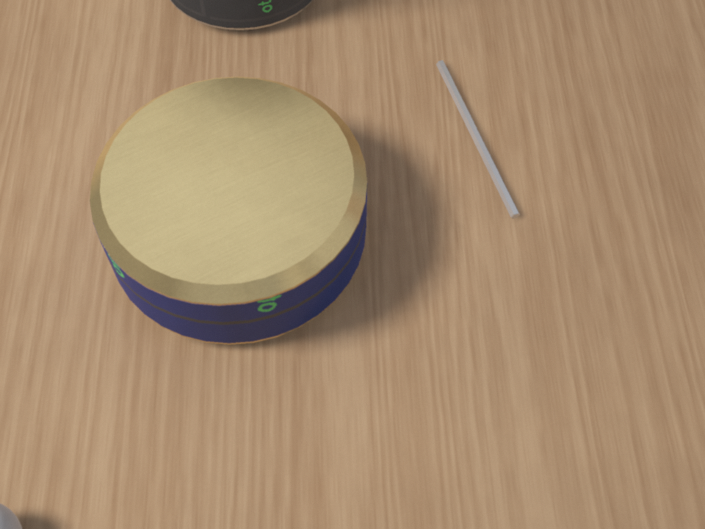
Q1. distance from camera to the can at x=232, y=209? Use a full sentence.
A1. The can at x=232, y=209 lies at roughly 10.6 in from the camera.

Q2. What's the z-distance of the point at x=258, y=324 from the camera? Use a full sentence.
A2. Along the camera's viewing axis, the point at x=258, y=324 is 10.7 in out.

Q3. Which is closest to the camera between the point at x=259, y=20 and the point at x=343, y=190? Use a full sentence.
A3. Of the point at x=259, y=20 and the point at x=343, y=190, the lower depth value goes to the point at x=343, y=190.

